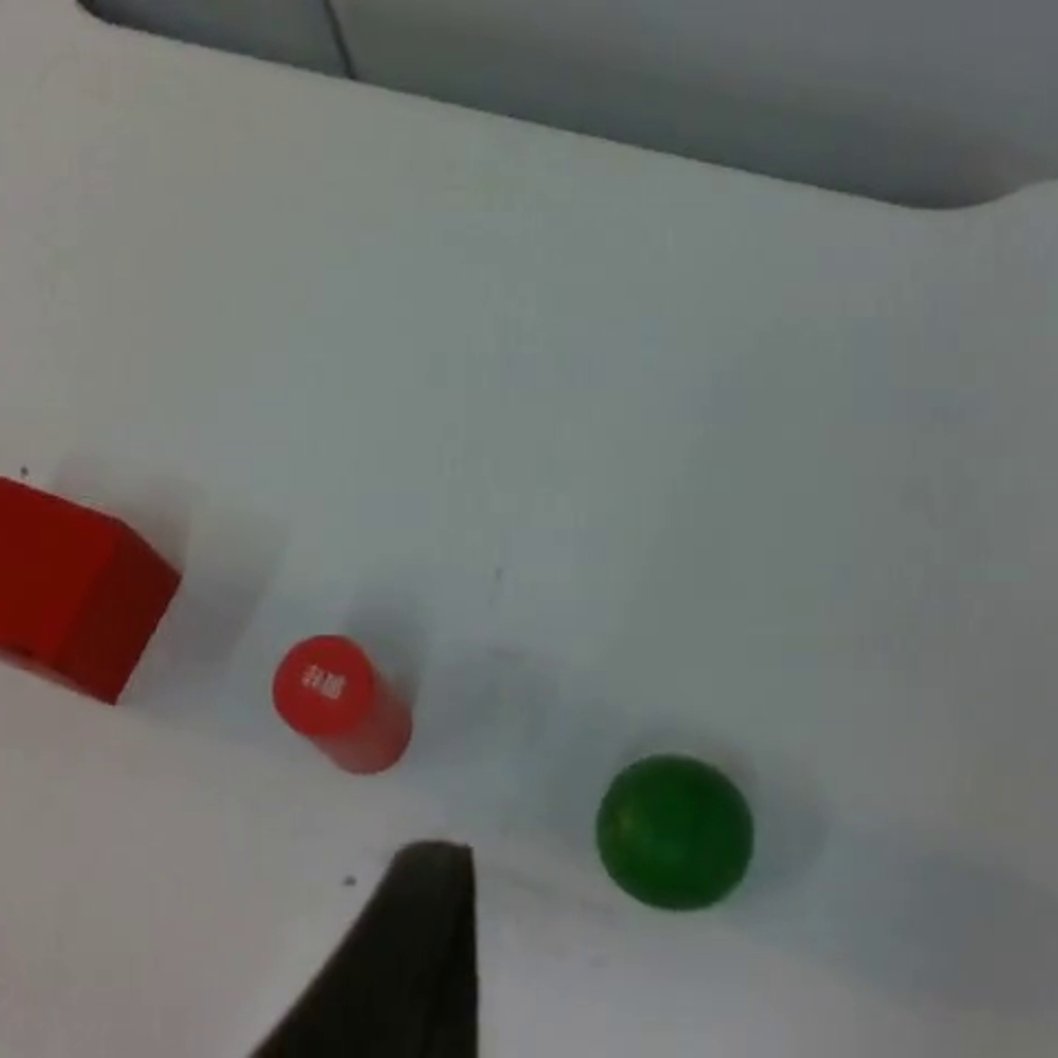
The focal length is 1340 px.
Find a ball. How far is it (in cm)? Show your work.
Pixel: (673, 829)
Edges: (675, 754), (675, 911)
Span in the image = 911 − 754 = 157 px
Actual span ≈ 4.2 cm
Depth = focal length × actual span ÷ span in the image = 1340 × 4.2 ÷ 157 = 35.8 cm
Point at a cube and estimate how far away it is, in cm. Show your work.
Pixel: (42, 587)
Edges: (11, 660), (88, 507)
Span in the image = √((88 − 11)² + (660 − 507)²) = 171 px
Actual span ≈ 4.9 cm
Depth = focal length × actual span ÷ span in the image = 1340 × 4.9 ÷ 171 = 38.4 cm
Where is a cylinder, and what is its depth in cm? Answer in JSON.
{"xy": [340, 702], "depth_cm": 36.0}
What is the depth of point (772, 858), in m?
0.393
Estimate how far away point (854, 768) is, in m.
0.401
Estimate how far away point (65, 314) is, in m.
0.481
